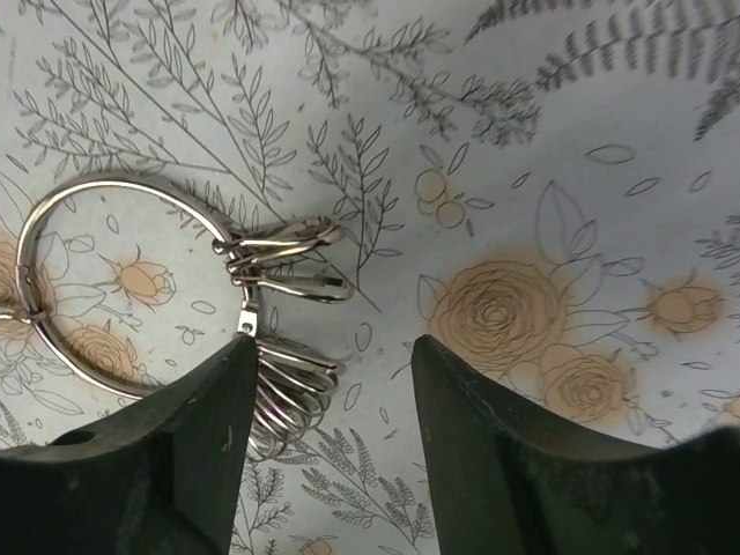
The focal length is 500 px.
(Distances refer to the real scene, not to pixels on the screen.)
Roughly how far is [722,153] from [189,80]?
14.8cm

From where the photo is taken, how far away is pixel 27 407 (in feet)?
0.616

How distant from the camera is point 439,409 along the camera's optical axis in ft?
0.360

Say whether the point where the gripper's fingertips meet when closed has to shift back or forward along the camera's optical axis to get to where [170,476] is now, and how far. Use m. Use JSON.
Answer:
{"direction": "back", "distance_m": 0.080}

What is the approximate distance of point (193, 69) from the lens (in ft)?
0.450

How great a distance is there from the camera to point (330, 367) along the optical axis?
6.64 inches

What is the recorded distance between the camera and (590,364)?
16.9 cm

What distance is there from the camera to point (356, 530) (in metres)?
0.204

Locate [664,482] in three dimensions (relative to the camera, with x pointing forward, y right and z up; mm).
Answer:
(41, 23, -16)

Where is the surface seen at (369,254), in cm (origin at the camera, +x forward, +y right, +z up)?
(15.7, 0.0, 0.7)

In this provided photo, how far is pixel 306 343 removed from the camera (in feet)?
0.558

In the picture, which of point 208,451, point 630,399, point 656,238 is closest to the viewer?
point 208,451

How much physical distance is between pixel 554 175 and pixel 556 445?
95mm

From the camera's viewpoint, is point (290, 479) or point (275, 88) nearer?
point (275, 88)

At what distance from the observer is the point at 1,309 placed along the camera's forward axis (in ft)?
0.555

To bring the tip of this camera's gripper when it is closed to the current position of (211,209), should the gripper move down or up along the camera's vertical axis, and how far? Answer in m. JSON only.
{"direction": "up", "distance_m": 0.041}

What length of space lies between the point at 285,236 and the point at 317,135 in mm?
32

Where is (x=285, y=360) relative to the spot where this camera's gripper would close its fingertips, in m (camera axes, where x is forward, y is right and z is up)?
(0.021, -0.018, -0.008)

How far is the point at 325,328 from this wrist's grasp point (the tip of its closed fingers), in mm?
20

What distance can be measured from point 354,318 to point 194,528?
0.304 feet

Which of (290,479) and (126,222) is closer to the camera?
(126,222)

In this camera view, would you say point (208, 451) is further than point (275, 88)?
No

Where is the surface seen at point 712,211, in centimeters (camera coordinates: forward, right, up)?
(14.7, 9.7, 1.9)

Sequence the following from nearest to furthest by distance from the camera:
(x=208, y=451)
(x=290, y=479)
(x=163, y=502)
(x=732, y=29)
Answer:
(x=163, y=502) < (x=208, y=451) < (x=732, y=29) < (x=290, y=479)

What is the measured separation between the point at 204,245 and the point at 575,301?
0.389 feet

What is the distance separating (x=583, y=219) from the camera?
0.491 feet

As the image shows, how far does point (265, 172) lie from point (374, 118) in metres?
0.036
